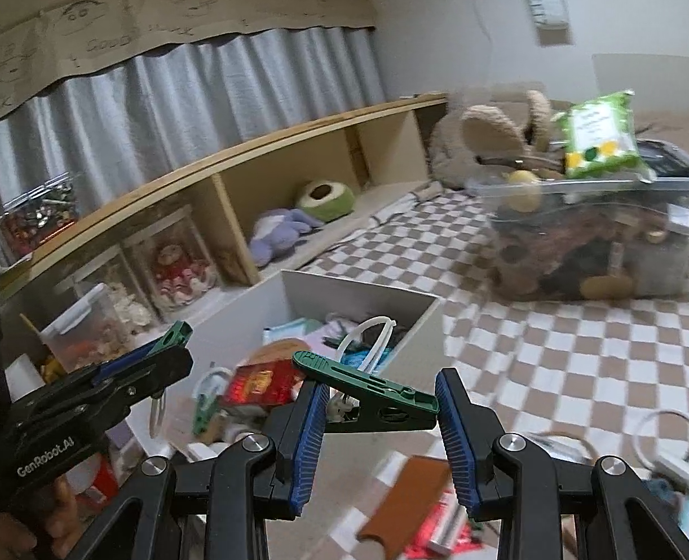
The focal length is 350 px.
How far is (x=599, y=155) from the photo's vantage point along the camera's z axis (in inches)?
13.01

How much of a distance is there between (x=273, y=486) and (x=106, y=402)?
103 millimetres

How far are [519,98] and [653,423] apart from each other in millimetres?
1019

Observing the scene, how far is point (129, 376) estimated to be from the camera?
14.4cm

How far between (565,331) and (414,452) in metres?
0.269

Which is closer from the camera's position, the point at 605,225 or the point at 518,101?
the point at 605,225

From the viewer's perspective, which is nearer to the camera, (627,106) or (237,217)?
(627,106)

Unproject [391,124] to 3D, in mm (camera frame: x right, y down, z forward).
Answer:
(146, -521, 1082)

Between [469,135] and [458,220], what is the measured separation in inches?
14.37

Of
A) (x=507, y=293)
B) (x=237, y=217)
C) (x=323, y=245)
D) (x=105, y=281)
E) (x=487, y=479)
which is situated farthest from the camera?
(x=237, y=217)

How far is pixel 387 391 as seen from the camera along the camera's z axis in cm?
11.0

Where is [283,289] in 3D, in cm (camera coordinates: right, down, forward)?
(-9.3, 1.3, 52.7)

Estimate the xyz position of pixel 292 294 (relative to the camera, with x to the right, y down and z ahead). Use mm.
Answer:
(-79, 22, 529)

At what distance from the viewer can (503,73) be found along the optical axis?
1.015 m

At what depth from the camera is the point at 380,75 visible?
1352 millimetres

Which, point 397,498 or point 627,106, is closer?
point 397,498

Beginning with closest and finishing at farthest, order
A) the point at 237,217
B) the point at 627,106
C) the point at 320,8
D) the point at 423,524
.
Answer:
the point at 423,524 → the point at 627,106 → the point at 237,217 → the point at 320,8

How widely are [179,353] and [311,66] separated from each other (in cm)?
122.0

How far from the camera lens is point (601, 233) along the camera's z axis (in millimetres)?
383

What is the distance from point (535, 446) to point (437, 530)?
0.212 m

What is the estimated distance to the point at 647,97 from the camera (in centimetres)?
68.4

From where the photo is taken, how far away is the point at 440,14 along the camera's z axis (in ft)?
3.379

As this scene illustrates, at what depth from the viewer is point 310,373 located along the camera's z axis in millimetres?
110
